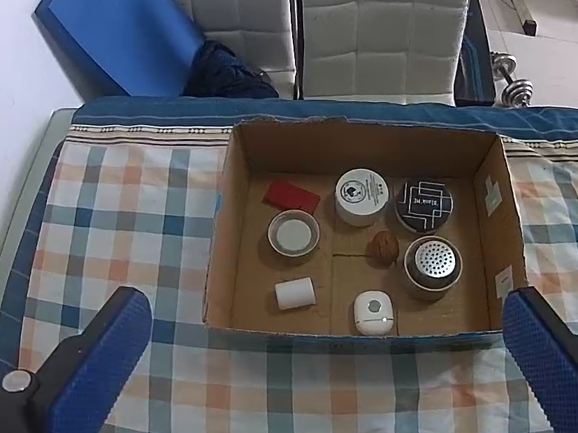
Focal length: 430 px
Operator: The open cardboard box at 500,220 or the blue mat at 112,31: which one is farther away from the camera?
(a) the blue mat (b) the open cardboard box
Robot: (a) the blue mat
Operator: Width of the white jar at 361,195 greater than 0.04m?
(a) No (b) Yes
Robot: (b) Yes
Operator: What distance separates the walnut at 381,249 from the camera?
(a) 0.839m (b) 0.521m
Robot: (b) 0.521m
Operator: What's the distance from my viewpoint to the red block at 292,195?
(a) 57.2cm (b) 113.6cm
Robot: (a) 57.2cm
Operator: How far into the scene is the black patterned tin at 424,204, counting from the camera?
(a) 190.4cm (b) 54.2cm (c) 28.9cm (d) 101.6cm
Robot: (b) 54.2cm
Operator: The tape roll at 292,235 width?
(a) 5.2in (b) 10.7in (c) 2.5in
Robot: (c) 2.5in
